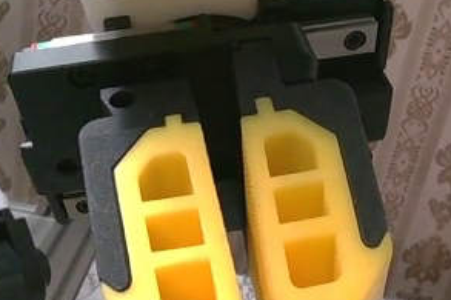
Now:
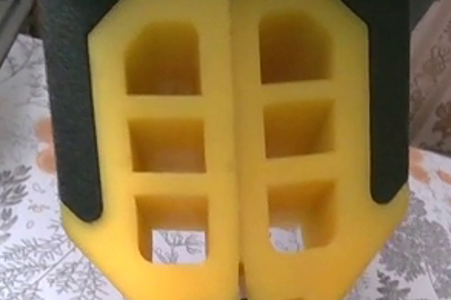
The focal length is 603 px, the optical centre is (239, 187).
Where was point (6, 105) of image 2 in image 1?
out of view
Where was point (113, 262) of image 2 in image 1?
moved
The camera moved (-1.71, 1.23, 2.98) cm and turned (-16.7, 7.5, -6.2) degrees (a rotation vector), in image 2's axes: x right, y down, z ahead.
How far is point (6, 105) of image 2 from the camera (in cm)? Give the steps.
Match in image 1: out of view, so can't triangulate
Estimated depth ≈ 52.2 cm
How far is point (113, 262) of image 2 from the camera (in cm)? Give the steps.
Match in image 1: it moved, so can't triangulate
Estimated depth ≈ 8.7 cm
